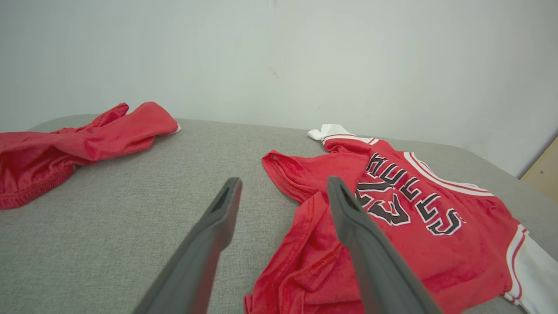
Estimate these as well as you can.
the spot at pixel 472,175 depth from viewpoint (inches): 14.9
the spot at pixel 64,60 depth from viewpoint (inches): 18.7
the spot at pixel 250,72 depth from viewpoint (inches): 22.9
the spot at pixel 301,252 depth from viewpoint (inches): 6.7
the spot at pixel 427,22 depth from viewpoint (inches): 23.9
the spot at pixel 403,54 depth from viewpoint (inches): 25.5
